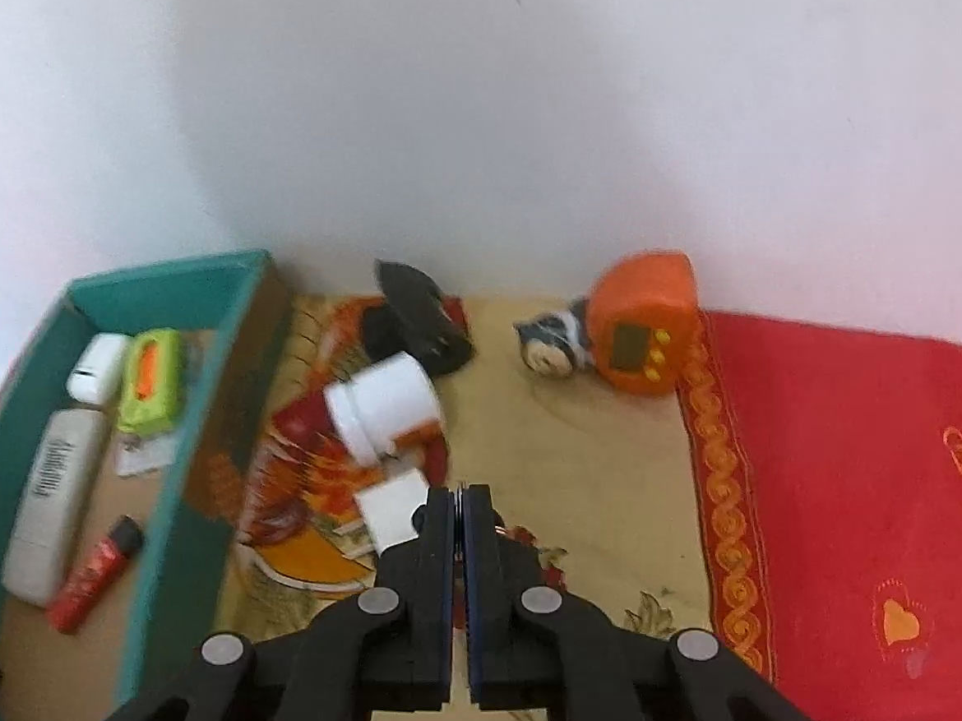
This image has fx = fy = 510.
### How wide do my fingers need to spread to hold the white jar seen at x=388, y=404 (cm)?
About 4.6 cm across.

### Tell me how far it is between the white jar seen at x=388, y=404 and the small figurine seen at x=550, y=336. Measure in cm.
It's about 8.0 cm.

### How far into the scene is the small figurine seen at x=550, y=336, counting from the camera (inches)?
About 9.1 in.

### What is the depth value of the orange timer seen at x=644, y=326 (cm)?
Approximately 20.6 cm.

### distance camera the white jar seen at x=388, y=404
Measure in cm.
21.7 cm, roughly.

